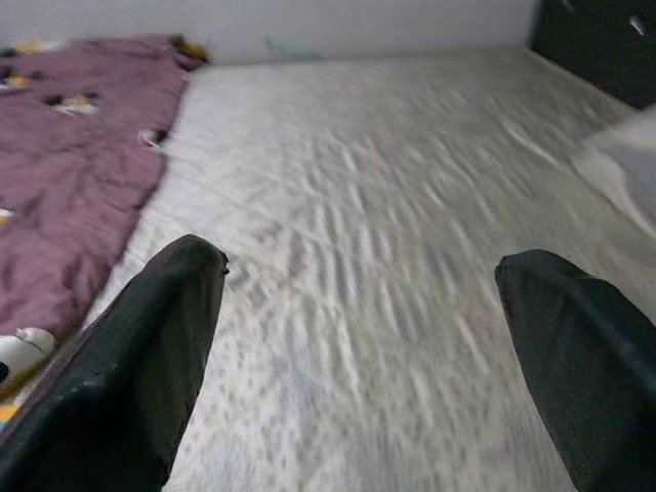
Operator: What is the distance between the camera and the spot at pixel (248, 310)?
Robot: 54.5 centimeters.
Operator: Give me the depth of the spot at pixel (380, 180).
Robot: 78.0 centimeters.
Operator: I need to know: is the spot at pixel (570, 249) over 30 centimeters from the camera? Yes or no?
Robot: Yes.
